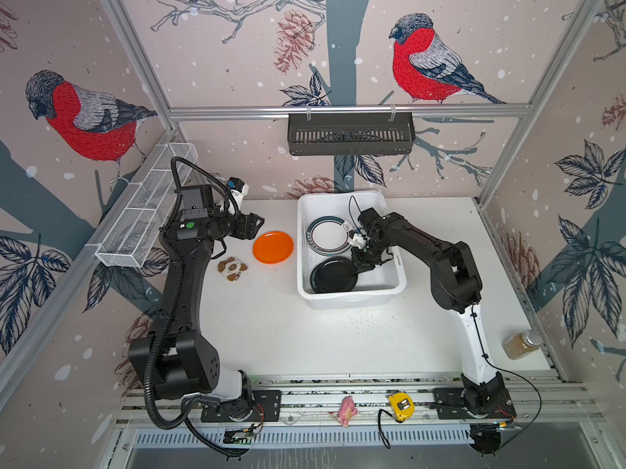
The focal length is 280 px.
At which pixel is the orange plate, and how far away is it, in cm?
(274, 248), 105.7 cm
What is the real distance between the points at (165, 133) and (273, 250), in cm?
53.5
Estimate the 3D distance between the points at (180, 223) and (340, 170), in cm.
73.0
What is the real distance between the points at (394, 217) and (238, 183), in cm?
42.1
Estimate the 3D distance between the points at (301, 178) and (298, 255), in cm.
42.4
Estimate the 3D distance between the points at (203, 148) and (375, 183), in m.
0.701
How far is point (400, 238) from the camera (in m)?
0.715
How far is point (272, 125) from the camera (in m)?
1.006
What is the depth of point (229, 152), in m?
1.088
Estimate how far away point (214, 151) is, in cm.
108.8
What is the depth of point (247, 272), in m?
1.019
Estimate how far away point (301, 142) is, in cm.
94.4
